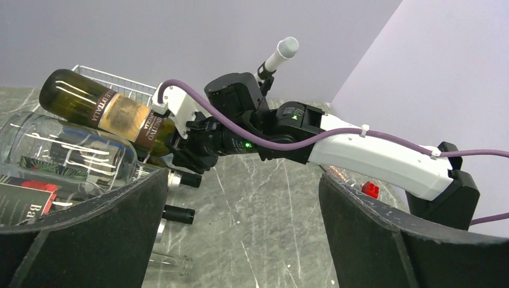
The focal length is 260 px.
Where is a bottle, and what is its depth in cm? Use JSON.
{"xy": [75, 98], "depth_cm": 38.8}
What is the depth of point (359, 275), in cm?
9.9
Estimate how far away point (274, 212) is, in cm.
63.9
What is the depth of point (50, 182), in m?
0.311
